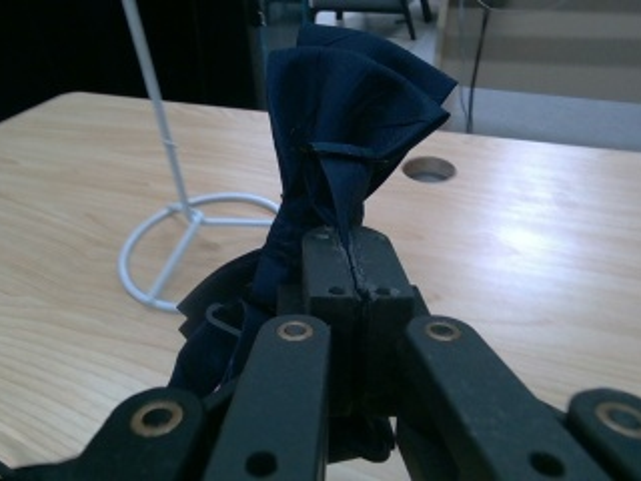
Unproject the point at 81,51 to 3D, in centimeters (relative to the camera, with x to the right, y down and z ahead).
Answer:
(-74.0, -58.5, 131.4)

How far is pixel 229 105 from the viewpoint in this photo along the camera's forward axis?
4.888 ft

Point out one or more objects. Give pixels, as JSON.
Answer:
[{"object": "dark blue tie", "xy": [335, 131]}]

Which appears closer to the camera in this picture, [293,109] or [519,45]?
[293,109]

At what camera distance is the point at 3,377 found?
249mm

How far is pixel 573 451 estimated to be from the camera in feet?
0.160

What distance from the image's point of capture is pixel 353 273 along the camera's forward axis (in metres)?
0.088

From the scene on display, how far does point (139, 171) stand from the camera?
43.5 cm

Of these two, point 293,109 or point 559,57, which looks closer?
point 293,109

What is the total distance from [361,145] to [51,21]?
146.8cm

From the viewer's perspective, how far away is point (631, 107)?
1.941 m

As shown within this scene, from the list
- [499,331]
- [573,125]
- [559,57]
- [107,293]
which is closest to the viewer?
[499,331]

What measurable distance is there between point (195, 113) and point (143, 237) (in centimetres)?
25.3

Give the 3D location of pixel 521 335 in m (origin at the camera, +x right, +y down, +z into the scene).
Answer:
(0.118, 0.056, 0.259)

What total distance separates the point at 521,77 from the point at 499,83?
6.2cm

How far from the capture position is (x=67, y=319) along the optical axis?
28.3cm

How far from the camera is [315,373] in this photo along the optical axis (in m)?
0.061

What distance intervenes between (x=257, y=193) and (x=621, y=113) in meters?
2.092
